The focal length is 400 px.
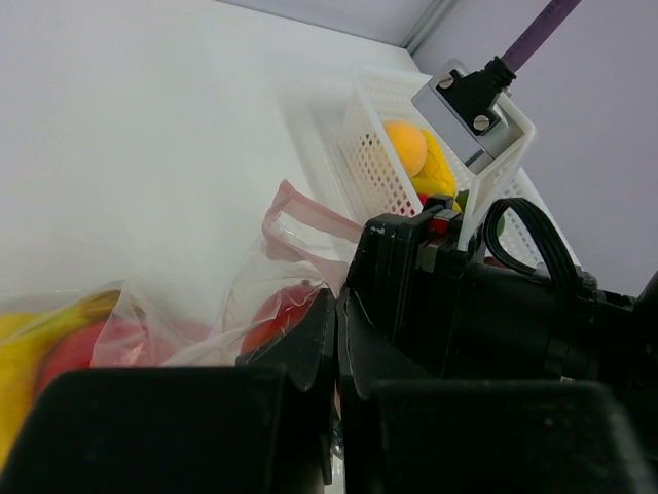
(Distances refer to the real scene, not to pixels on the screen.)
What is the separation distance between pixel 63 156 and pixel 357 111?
310 mm

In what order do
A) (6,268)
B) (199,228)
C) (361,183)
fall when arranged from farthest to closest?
(361,183)
(199,228)
(6,268)

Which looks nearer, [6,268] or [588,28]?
[6,268]

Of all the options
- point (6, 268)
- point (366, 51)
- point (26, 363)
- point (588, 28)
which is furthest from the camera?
point (366, 51)

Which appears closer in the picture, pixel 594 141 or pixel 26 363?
pixel 26 363

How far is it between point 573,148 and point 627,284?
9.26 inches

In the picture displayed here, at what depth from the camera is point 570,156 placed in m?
0.67

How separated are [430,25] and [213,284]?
2.414ft

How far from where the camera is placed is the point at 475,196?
146 mm

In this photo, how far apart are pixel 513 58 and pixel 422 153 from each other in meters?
0.40

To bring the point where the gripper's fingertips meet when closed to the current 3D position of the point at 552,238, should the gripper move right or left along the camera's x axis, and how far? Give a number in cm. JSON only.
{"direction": "right", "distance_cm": 8.3}

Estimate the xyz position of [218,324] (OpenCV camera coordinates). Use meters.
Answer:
(-0.100, 0.067, 0.348)

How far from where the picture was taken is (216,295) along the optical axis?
0.37 meters

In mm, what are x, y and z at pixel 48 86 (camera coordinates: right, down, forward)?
(-274, -154, 381)

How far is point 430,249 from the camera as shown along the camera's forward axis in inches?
5.54

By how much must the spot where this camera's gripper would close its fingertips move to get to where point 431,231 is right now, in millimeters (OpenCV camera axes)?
(36, -25, 4)

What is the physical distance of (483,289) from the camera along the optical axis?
16.0cm

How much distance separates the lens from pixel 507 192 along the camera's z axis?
1.925ft

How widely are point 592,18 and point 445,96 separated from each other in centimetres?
66.4

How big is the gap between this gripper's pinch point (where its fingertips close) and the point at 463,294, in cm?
4.8

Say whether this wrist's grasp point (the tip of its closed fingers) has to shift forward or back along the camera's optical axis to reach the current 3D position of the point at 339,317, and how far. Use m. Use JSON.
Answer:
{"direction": "back", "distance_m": 0.034}

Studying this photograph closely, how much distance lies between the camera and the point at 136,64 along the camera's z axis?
0.45 metres

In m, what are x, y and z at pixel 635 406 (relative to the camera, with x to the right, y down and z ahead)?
(0.100, 0.053, 0.132)

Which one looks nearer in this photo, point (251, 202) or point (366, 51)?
point (251, 202)

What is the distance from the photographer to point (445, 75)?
14.1cm

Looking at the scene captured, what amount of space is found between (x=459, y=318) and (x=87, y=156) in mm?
366

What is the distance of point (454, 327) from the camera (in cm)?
14.7
